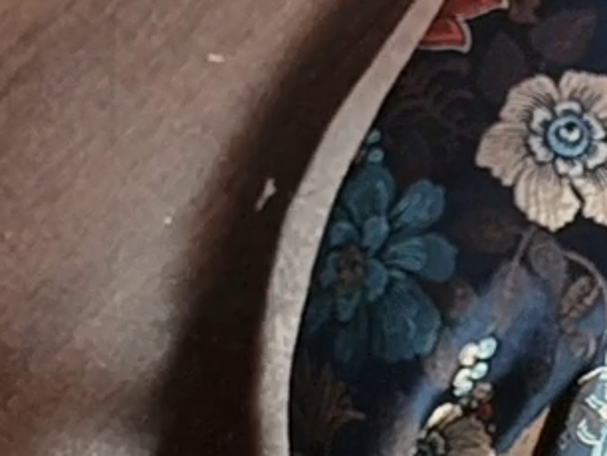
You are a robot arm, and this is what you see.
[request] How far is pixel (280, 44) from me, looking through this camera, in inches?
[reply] Approximately 4.3 in.
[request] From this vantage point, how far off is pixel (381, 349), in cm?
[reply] Looks like 9.2 cm.
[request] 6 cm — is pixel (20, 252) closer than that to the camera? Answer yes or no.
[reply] No
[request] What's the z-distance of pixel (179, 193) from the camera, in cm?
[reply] Maybe 10.1 cm.
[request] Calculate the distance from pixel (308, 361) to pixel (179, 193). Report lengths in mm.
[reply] Roughly 32 mm.
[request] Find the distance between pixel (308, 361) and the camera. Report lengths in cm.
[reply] Roughly 9.7 cm from the viewpoint.
